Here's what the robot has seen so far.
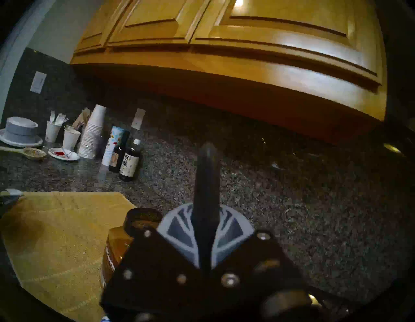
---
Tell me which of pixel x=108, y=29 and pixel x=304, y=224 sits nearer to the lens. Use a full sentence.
Of pixel x=304, y=224 and pixel x=108, y=29, the one nearer the lens is pixel x=304, y=224.
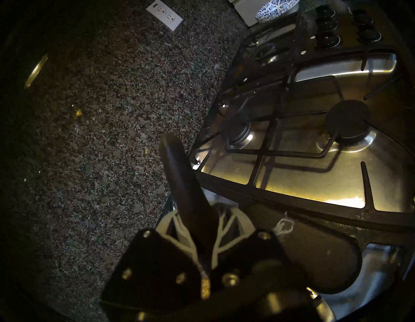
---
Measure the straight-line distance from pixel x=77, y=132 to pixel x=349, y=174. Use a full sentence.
The vector from pixel x=77, y=132 to pixel x=349, y=174 has a length of 542 mm.
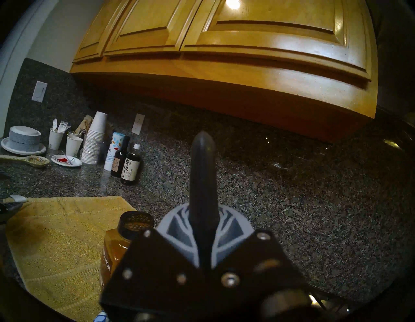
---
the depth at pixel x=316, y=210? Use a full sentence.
Pixel x=316, y=210 has a depth from the camera of 461 mm.
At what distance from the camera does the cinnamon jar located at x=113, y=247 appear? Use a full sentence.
The distance from the camera to the cinnamon jar located at x=113, y=247 is 216 mm.
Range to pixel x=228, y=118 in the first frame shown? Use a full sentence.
The scene depth at pixel x=228, y=118 in the first frame shown is 613 mm.
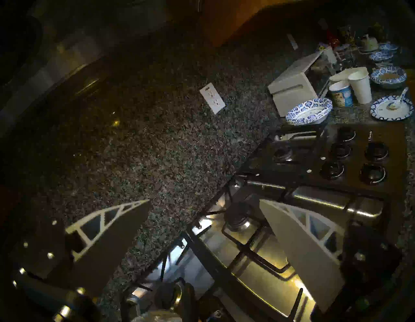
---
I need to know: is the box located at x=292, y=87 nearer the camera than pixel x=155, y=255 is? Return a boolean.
false
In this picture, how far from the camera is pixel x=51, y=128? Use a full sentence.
From where the picture was taken, pixel x=51, y=128 is about 380 mm away.
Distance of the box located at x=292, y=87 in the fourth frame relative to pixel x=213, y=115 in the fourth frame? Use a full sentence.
The estimated distance from the box located at x=292, y=87 in the fourth frame to pixel x=213, y=115 in the fourth frame is 391 mm.
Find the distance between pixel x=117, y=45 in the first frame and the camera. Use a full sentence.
The scene depth at pixel x=117, y=45 in the first frame is 487 mm.
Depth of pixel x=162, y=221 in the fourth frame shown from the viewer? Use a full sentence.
From where the picture was taken, pixel x=162, y=221 in the fourth frame shown is about 550 mm away.
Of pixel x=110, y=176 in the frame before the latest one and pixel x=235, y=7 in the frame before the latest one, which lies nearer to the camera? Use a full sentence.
In the comparison between pixel x=110, y=176 in the frame before the latest one and pixel x=235, y=7 in the frame before the latest one, the closer to the camera is pixel x=235, y=7 in the frame before the latest one.
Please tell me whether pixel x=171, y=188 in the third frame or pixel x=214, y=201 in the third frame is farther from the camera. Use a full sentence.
Comparing pixel x=171, y=188 in the third frame with pixel x=214, y=201 in the third frame, the object at greater depth is pixel x=171, y=188 in the third frame.
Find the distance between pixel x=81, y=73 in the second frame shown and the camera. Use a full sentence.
The scene depth at pixel x=81, y=73 in the second frame shown is 334 mm.
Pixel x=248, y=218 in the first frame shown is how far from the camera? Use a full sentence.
The camera is separated from pixel x=248, y=218 in the first frame shown by 553 mm.
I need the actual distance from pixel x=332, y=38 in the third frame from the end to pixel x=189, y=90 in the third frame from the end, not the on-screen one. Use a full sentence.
The straight-line distance between pixel x=332, y=38 in the third frame from the end and pixel x=189, y=90 in the third frame from the end is 413 mm.
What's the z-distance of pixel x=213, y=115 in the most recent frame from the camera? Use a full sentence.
The depth of pixel x=213, y=115 in the most recent frame is 635 mm.
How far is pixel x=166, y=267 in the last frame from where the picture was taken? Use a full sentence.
The distance from the camera to pixel x=166, y=267 in the last frame is 432 mm.
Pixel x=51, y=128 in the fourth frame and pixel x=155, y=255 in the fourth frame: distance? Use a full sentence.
The 3D distance between pixel x=51, y=128 in the fourth frame and pixel x=155, y=255 in the fourth frame comes to 540 mm.
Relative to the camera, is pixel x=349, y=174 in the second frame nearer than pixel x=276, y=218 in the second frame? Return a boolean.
false
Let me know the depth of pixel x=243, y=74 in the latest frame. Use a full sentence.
The picture puts pixel x=243, y=74 in the latest frame at a depth of 704 mm.
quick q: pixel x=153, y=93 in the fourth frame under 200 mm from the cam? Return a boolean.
false
